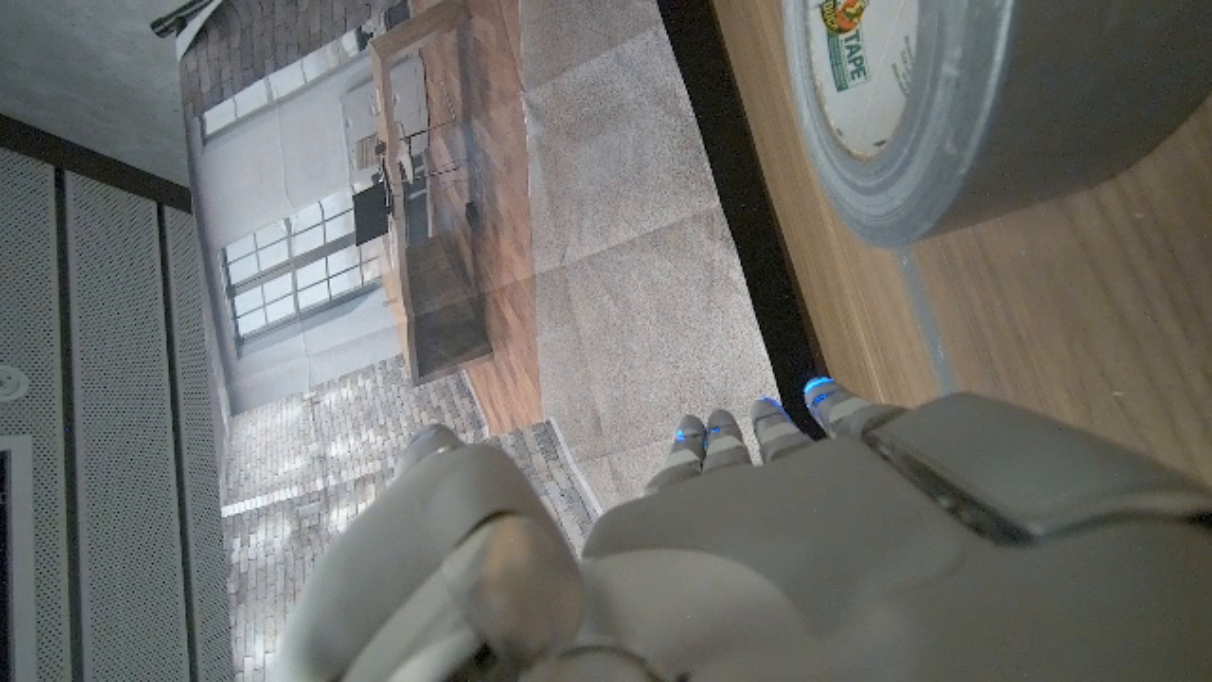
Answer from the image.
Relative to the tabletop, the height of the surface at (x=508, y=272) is 0.327 m.
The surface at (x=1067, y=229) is 0.000 m above the tabletop.
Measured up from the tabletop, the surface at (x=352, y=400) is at 0.589 m.
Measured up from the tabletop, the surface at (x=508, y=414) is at 0.361 m.
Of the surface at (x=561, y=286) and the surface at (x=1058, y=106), the surface at (x=1058, y=106) is lower.
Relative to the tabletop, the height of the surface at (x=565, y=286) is 0.257 m.
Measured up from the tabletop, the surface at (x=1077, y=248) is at 0.000 m.
